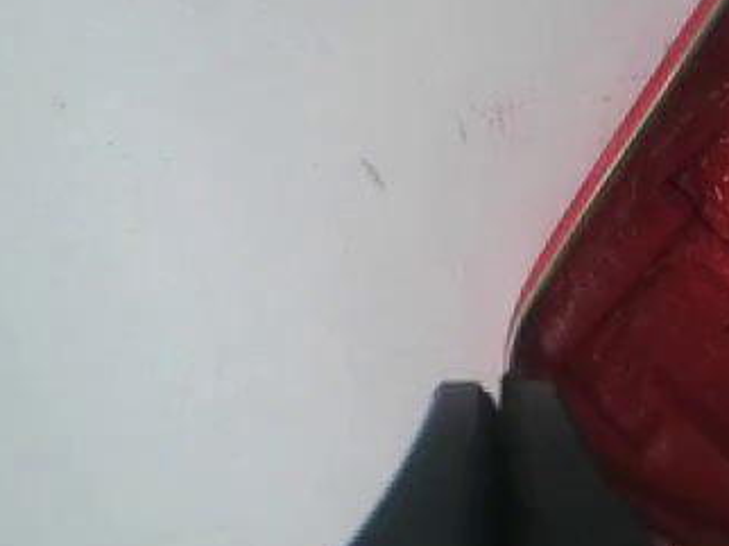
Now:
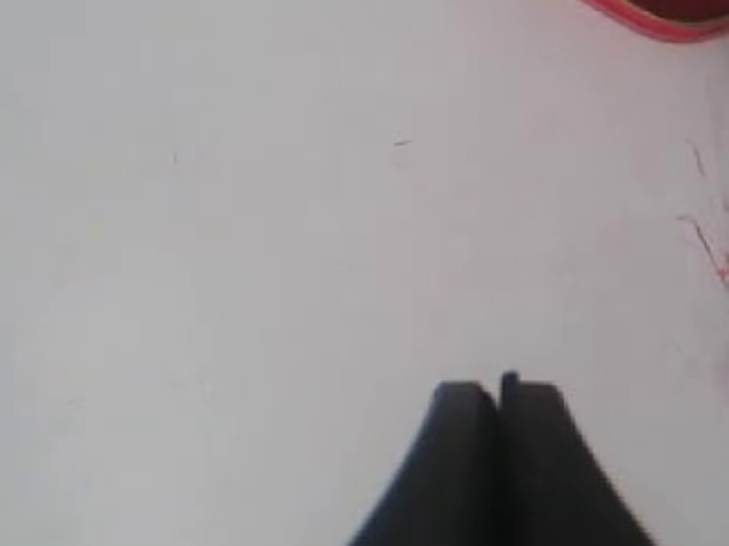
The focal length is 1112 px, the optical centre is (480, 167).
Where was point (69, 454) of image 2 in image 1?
out of view
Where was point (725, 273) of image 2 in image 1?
out of view
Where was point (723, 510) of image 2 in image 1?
out of view
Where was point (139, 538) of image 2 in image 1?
out of view
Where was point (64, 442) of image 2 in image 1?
out of view
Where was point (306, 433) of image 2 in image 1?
out of view
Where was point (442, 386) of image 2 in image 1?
on the gripper
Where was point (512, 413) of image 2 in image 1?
on the gripper
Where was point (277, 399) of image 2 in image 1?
out of view
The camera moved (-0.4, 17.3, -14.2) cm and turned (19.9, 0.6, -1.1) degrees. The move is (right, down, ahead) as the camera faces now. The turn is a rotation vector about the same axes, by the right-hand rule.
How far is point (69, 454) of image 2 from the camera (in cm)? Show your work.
Match in image 1: out of view, so can't triangulate
Estimated depth ≈ 30.6 cm
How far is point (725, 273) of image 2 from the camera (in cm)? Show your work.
Match in image 1: out of view, so can't triangulate
Estimated depth ≈ 30.8 cm
